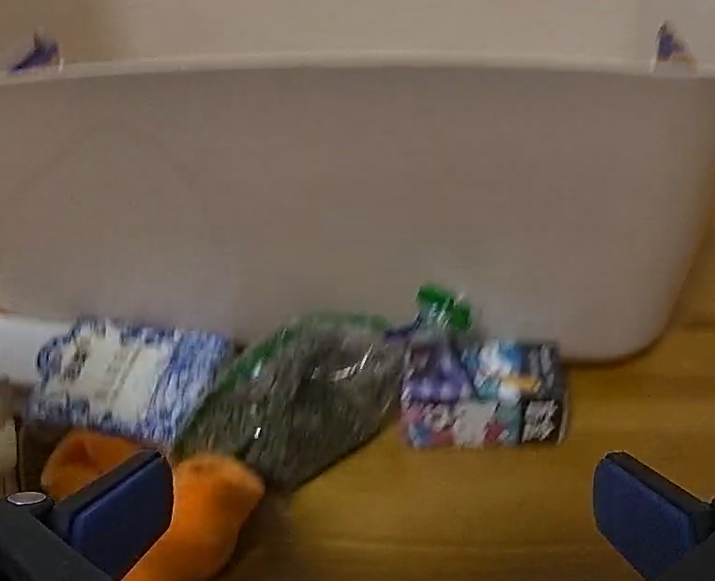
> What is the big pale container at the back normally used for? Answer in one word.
Storage
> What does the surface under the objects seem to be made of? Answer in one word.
Wood
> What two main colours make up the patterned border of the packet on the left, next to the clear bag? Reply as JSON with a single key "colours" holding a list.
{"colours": ["blue", "white"]}
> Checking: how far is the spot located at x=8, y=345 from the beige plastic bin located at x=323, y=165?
About 15.1 cm.
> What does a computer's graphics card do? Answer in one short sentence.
It produces the images that are shown on the screen.
